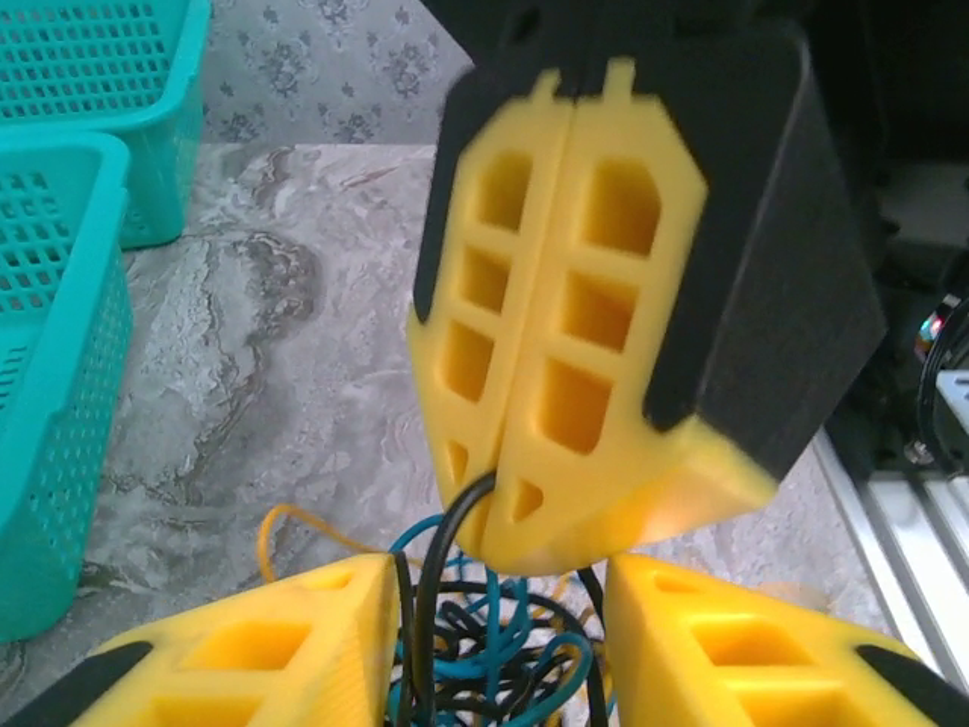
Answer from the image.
Prompt: Is the teal basket at pixel [65, 306] left or right of the gripper, and by how much?
Response: 16.6 centimeters to the left

Prompt: how far in front of the tool tip is the teal basket at pixel [65, 306], along the approach
Response: 14.1 centimeters

